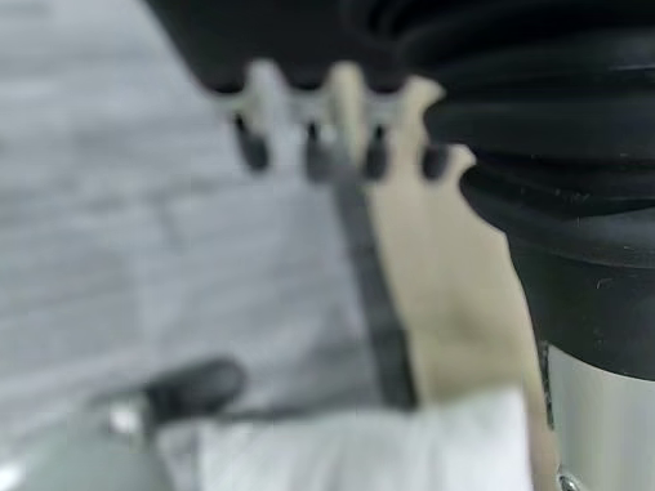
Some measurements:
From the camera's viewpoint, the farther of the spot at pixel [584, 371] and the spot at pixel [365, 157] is the spot at pixel [365, 157].
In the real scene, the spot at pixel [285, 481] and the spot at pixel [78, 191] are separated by 45.1 cm, point to point.
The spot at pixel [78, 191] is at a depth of 56.8 cm.
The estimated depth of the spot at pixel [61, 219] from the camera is 55.7 cm.
